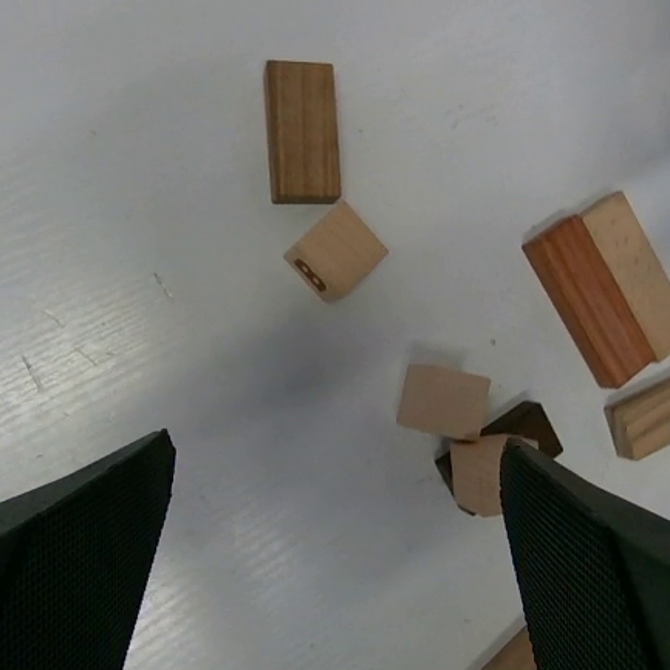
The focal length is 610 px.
Prompt: If you reflected this image in a mirror held along its side edge, would the reflection show the dark brown wood block at (525, 421) to the right or left of the short tan block at (339, 251)?
Response: left

Prompt: Suppose the dark brown wood block at (525, 421) is to be moved into the short tan block at (339, 251)'s column of the photo. Is the needed shift toward the right?
Response: no

